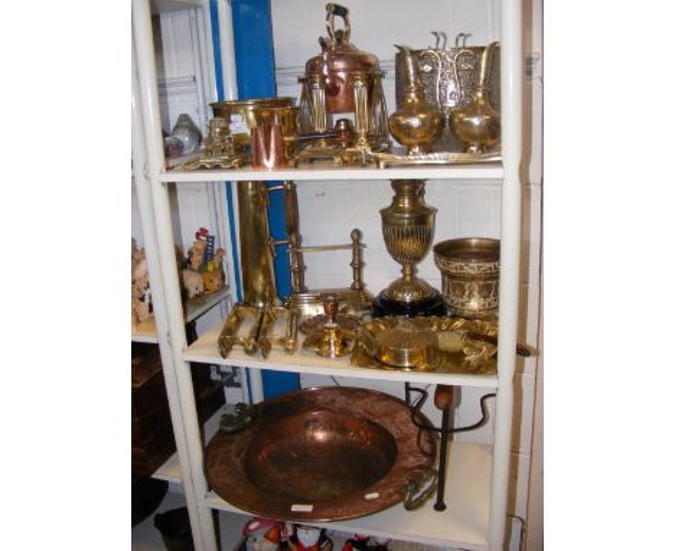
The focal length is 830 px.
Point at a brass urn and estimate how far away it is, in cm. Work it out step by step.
Pixel: (408, 253)
Endpoints: (408, 181), (408, 315)
Span in the image = 315 − 181 = 134 px
True span ≈ 33.3 cm
Distance = focal length × true span ÷ span in the image = 830 × 33.3 ÷ 134 = 206.3 cm
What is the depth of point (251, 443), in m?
2.15
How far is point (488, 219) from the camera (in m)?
2.17
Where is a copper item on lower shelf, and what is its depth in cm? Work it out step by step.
Pixel: (320, 456)
Endpoints: (205, 470), (433, 442)
Span in the image = √((433 − 205)² + (470 − 442)²) = 230 px
True span ≈ 58.8 cm
Distance = focal length × true span ÷ span in the image = 830 × 58.8 ÷ 230 = 212.2 cm
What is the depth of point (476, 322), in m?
1.99
